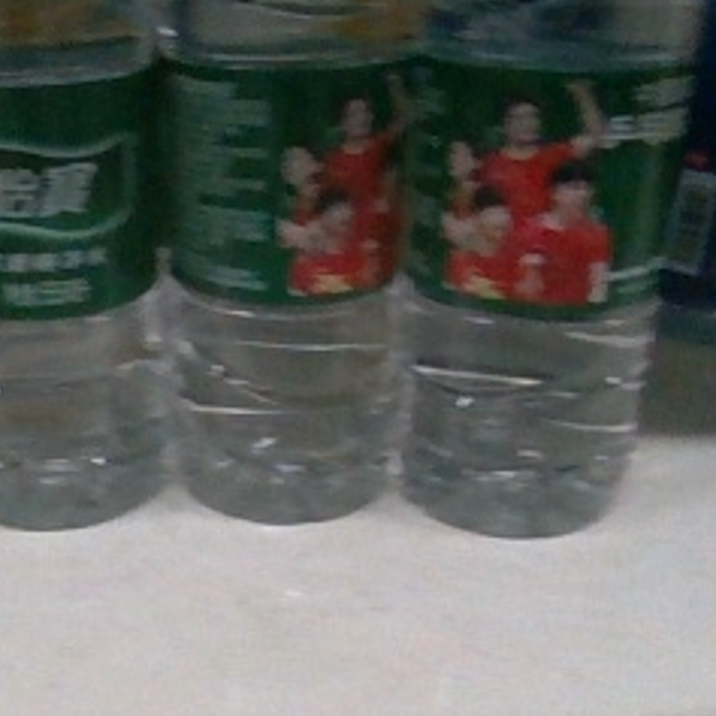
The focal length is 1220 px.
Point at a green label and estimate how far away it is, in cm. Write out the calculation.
Position in the image: (282, 149)
Edges: (285, 300), (288, 68)
Span in the image = √((288 - 285)² + (300 - 68)²) = 232 px
Real span ≈ 5.3 cm
Distance = focal length × real span / span in the image = 1220 × 5.3 / 232 = 27.9 cm
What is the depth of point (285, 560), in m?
0.31
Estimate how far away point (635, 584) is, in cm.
30.0
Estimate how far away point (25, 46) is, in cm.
26.8
